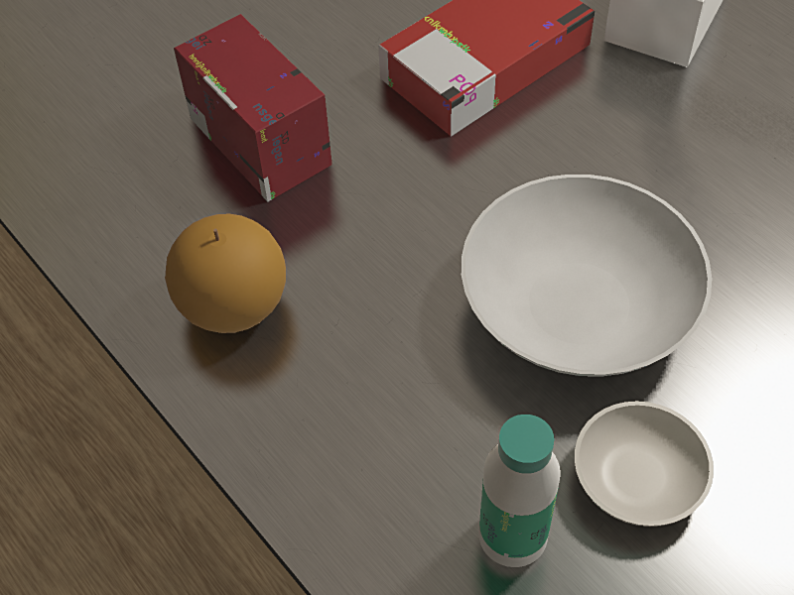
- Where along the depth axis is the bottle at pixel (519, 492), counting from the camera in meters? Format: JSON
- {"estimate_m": 0.650}
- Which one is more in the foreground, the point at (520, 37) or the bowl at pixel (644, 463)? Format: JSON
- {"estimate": "bowl at pixel (644, 463)"}
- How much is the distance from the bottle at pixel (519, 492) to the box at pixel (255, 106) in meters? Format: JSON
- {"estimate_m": 0.367}
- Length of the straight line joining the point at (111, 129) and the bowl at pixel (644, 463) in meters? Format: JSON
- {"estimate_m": 0.506}
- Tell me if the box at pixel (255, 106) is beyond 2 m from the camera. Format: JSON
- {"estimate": false}
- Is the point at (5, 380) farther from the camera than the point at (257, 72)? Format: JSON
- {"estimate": true}
